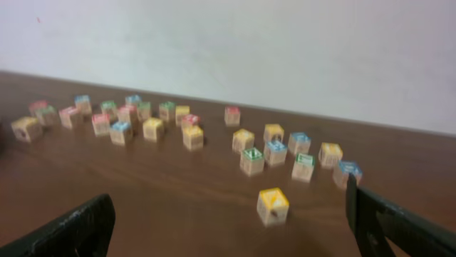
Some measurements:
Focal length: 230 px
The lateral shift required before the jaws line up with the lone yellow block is 5.9 centimetres to the right.
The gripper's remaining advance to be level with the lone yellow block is 15.4 centimetres.
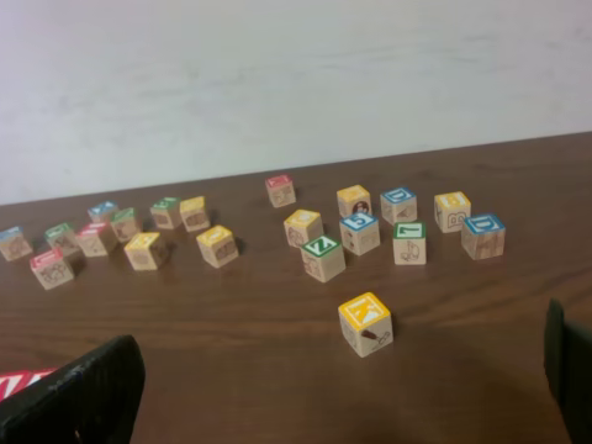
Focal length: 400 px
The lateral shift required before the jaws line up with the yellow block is 2.1 centimetres to the right.
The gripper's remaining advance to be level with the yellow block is 16.6 centimetres.
